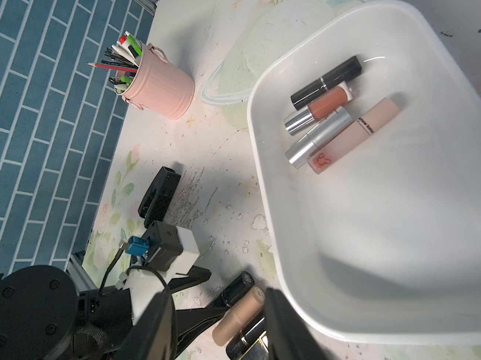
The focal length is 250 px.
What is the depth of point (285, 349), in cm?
6.9
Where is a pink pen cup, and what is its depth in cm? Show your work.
Location: (161, 88)
Endpoints: (136, 72), (192, 99)
Size in pixels = sqrt((192 - 136)^2 + (99 - 72)^2) = 62 px
Real size ≈ 11.4 cm
Depth = focal length * real size / size in pixels = 250 * 11.4 / 62 = 46.0 cm
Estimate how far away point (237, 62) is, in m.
0.420
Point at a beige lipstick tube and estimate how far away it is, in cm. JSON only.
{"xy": [385, 110], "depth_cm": 24.4}
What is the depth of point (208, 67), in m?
0.472
